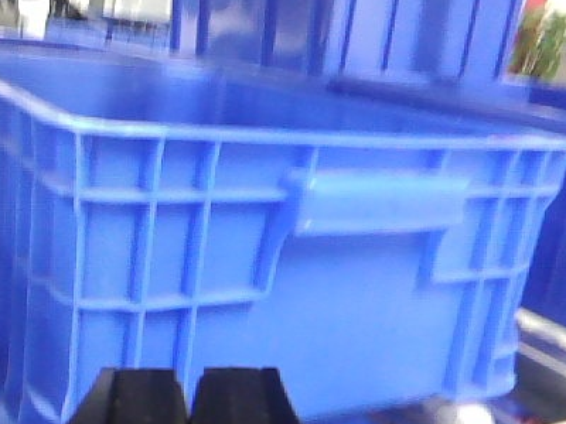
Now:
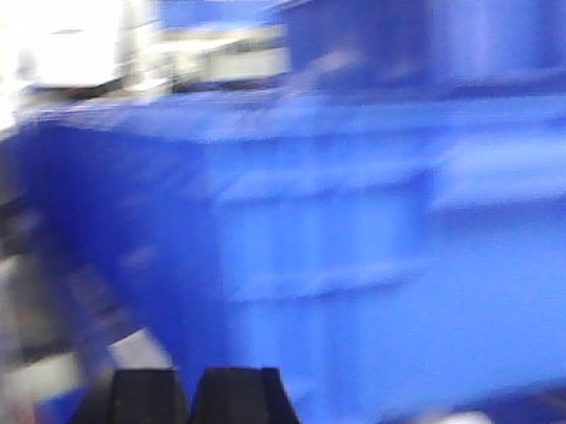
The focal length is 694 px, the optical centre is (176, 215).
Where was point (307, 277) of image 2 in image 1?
[160, 289]
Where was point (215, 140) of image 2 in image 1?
[80, 134]
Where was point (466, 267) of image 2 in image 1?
[317, 290]
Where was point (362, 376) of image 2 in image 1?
hidden
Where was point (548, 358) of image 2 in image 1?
[378, 380]
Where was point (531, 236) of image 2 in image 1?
[382, 265]
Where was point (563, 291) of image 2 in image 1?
[402, 319]
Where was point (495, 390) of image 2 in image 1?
[326, 409]
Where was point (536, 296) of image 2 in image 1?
[377, 321]
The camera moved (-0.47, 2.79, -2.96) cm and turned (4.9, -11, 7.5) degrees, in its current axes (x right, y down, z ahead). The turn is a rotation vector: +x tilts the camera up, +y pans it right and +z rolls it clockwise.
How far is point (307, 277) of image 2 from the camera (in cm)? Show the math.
Match in image 1: (160, 289)
Lens distortion: small
With the camera's turn undone = (160, 289) rotated by (-4.9, 11, -7.5) degrees = (309, 344)
Parallax in y = 344 − 277 = 67 px
Pixels from centre = 344 − 215 = 129 px
Depth = (focal length × move down − pixels from centre × move ahead) ÷ parallax = (694 × 2.79 − 129 × (-2.96)) ÷ 67 = (1936.26 − (-381.84)) ÷ 67 = 2318.1 ÷ 67 = 34.6 cm
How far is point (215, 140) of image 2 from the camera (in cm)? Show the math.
Match in image 1: (80, 134)
Lens distortion: small
With the camera's turn undone = (80, 134) rotated by (-4.9, 11, -7.5) degrees = (208, 199)
Parallax in y = 199 − 140 = 59 px
Pixels from centre = 199 − 215 = -16 px
Depth = (focal length × move down − pixels from centre × move ahead) ÷ parallax = (694 × 2.79 − (-16) × (-2.96)) ÷ 59 = (1936.26 − 47.36) ÷ 59 = 1888.9 ÷ 59 = 32.0 cm
